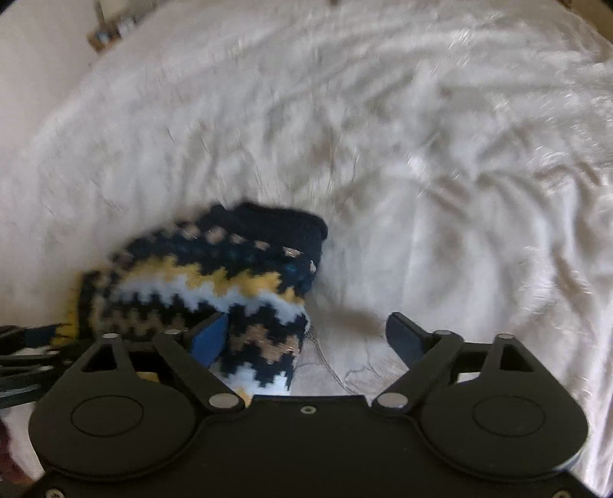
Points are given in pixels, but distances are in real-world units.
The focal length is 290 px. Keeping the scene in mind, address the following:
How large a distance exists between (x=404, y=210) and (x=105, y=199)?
12.23 inches

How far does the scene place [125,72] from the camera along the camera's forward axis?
1.507 ft

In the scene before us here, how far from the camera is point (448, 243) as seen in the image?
176mm

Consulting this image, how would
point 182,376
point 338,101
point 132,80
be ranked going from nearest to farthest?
point 182,376 < point 338,101 < point 132,80

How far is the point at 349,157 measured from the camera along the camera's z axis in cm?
22.2

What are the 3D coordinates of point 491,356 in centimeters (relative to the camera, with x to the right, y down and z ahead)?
(5.4, 3.1, 6.9)

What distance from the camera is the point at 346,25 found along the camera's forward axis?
0.34 m

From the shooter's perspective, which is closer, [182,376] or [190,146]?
[182,376]

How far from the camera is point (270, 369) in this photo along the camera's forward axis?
5.44 inches

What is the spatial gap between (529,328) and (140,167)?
1.255 ft

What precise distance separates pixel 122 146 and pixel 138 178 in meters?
0.09

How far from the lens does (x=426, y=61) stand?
0.26 m

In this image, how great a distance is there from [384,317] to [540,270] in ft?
0.39

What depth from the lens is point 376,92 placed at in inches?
9.79

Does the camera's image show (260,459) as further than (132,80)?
No

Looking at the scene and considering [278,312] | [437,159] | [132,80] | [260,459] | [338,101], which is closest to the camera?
[260,459]

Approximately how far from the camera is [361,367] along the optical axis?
0.514ft

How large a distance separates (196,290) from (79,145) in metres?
0.42

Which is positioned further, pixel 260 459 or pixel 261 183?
pixel 261 183

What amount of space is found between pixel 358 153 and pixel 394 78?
11.7cm

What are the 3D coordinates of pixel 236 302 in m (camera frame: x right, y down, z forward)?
(-0.039, 0.027, 0.149)

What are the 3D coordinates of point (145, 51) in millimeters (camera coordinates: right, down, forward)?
(-427, -526, 509)

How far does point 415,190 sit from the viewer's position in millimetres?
198
